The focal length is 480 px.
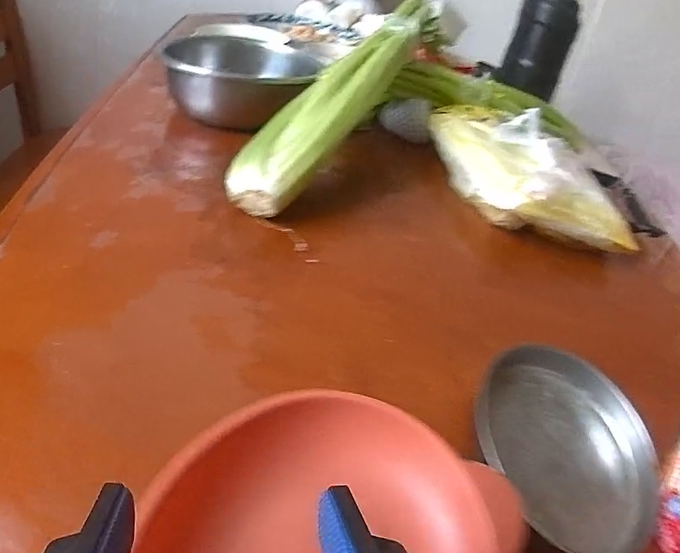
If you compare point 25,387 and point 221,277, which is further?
point 221,277

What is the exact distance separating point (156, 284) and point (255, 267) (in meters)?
0.063

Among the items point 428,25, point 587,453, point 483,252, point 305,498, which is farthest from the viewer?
point 428,25

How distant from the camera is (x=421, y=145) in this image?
53.4 cm

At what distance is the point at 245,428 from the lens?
6.99 inches

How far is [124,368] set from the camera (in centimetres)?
21.2

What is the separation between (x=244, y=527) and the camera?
0.165 meters

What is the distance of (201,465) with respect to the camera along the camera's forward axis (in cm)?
16.2

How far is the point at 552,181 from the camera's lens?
1.381ft

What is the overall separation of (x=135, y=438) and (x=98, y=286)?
10.2cm

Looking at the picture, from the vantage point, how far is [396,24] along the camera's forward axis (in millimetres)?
467

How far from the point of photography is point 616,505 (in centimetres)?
23.4

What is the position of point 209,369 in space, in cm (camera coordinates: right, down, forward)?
(-6.3, 4.5, 22.6)

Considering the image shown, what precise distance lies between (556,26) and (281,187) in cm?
62.0

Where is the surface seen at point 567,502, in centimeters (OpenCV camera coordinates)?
(13.3, 11.3, 22.6)

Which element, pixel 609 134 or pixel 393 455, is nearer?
pixel 393 455

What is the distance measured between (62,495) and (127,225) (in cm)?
18.9
